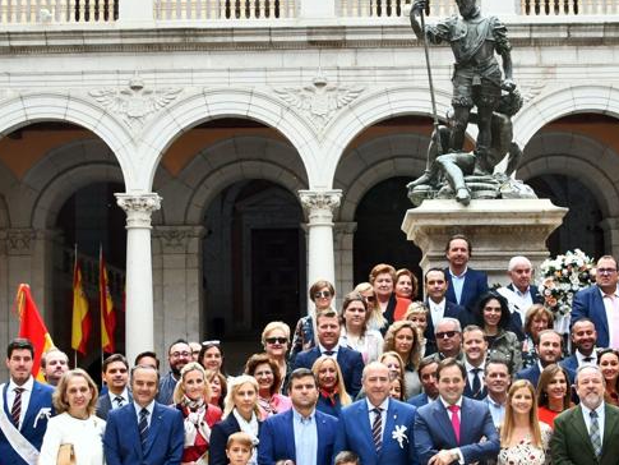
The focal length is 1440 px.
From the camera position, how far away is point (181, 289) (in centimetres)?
2695

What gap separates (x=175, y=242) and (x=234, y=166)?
1778mm

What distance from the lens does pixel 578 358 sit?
9.14m

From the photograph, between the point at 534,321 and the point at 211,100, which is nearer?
the point at 534,321

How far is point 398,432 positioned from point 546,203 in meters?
5.09

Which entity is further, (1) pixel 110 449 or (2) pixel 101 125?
(2) pixel 101 125

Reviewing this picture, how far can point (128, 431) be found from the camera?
8280 mm

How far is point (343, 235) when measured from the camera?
2648 centimetres

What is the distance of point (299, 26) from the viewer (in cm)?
2304

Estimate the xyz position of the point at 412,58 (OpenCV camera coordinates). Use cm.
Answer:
(166, -278, 2308)

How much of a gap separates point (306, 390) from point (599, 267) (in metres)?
3.24

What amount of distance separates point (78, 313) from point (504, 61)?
13.2m

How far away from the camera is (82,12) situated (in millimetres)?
24961

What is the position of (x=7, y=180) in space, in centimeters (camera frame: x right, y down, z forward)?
(-559, -95, 2736)

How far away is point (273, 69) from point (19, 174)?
6.55 meters

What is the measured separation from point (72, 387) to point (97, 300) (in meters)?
22.4

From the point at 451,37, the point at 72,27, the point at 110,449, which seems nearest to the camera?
the point at 110,449

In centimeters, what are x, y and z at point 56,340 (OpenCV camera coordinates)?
(-490, 211, 2852)

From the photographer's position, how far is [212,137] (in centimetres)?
2710

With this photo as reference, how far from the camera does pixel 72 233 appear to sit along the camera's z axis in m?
32.4

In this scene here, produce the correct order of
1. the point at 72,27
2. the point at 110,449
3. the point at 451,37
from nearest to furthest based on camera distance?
the point at 110,449, the point at 451,37, the point at 72,27

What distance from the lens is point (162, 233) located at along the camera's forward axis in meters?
27.1

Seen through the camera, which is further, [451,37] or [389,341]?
[451,37]
